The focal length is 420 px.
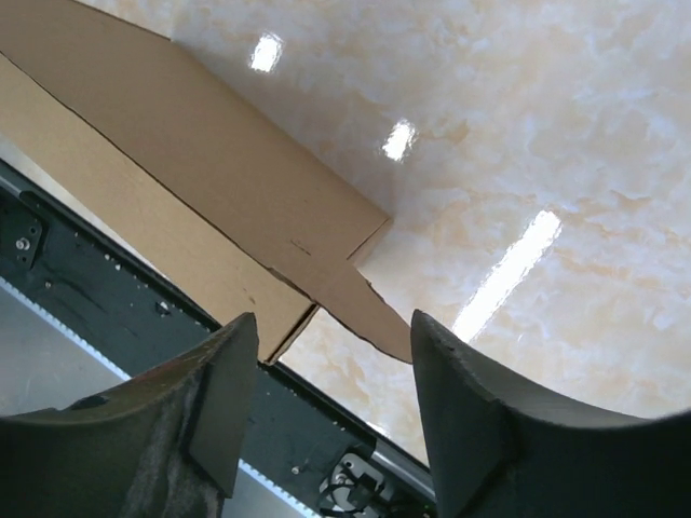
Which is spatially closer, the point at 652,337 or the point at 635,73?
the point at 635,73

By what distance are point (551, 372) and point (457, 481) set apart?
0.322 meters

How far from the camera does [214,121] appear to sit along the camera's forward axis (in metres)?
0.287

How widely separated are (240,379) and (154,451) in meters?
0.054

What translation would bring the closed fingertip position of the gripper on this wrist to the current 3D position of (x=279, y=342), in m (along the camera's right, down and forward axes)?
(-0.029, 0.020, 0.062)

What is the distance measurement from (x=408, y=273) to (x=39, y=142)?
27.9cm

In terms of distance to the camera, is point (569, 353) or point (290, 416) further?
point (290, 416)

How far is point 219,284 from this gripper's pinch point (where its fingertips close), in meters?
0.085

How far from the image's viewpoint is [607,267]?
1.098 ft

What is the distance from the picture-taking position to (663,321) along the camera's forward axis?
334 millimetres

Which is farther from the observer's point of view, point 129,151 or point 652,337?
point 652,337

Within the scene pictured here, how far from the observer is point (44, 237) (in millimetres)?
472

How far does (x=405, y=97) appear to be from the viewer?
0.342m

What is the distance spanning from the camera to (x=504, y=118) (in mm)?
327

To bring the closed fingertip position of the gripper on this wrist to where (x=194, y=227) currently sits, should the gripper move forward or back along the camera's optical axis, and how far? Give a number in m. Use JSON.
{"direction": "forward", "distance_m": 0.053}

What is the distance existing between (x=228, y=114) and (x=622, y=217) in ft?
1.018

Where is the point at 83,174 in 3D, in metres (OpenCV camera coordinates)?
(-0.134, -0.045, 0.215)

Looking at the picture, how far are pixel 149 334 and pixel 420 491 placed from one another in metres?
0.335

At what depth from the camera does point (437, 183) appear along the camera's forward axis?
0.353 metres

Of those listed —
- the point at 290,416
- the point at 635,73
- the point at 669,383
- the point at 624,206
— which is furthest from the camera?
the point at 290,416

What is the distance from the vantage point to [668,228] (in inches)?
12.47

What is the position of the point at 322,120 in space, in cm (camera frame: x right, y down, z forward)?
(-2.0, -12.3, 36.4)

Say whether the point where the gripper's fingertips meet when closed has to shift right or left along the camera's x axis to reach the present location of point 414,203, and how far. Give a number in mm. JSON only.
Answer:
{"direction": "right", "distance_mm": 62}

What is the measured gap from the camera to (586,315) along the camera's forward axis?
1.141 ft

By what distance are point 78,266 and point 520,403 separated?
1.694 feet

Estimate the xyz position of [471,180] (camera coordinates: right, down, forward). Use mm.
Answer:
(103, -67, 345)

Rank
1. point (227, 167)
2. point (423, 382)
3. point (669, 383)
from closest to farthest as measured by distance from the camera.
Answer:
point (423, 382) → point (227, 167) → point (669, 383)
